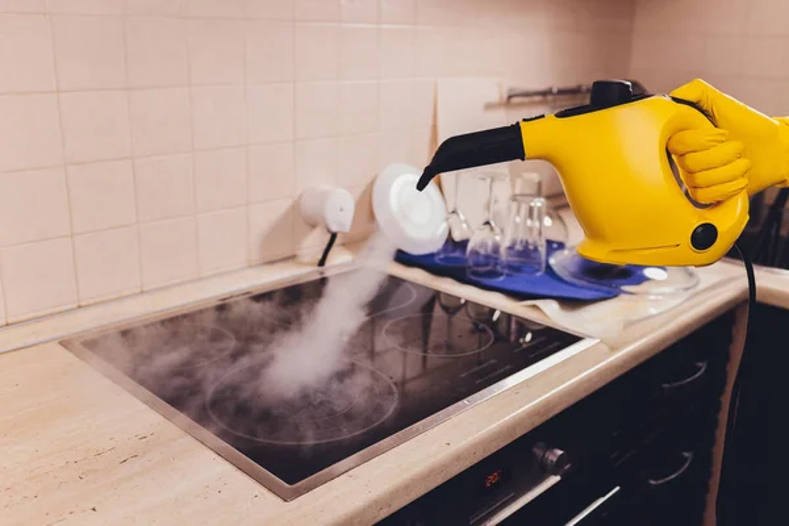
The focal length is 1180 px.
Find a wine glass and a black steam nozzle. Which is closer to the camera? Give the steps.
Wine glass: at (485, 241), depth ≈ 173.6 cm
Black steam nozzle: at (475, 151), depth ≈ 126.6 cm
Depths: 126.6 < 173.6
Answer: black steam nozzle
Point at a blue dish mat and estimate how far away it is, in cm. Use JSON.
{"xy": [512, 283], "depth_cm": 168.1}
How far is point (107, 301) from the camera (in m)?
1.546
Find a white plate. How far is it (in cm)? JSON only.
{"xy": [409, 211], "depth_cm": 180.7}
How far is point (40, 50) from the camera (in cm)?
141.2
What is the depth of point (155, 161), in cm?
155.0
